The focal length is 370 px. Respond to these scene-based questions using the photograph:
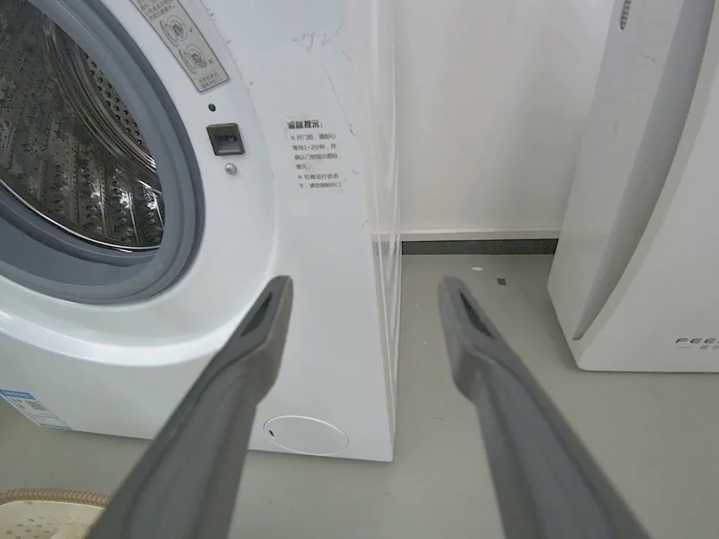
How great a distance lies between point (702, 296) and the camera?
1.504ft

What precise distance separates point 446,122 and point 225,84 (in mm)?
556

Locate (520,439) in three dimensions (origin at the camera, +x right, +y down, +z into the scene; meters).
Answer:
(0.029, 0.031, 0.066)

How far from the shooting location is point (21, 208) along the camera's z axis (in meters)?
0.431

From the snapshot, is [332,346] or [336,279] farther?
[332,346]

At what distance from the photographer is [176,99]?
0.247 metres

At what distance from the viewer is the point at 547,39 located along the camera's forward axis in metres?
0.593

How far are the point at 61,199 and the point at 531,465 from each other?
2.020ft

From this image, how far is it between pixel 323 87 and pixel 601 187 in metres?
0.450

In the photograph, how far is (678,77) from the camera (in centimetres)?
34.8

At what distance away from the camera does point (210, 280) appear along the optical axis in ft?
1.159

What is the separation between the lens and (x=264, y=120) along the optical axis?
229 mm

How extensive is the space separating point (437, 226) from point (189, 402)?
2.693ft

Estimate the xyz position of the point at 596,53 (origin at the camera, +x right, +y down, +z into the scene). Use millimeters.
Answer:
(394, -359, 593)

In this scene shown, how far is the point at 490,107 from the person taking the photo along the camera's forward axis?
2.209ft

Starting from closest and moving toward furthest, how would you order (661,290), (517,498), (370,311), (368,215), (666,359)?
(517,498) → (368,215) → (370,311) → (661,290) → (666,359)

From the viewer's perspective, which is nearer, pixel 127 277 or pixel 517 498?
pixel 517 498
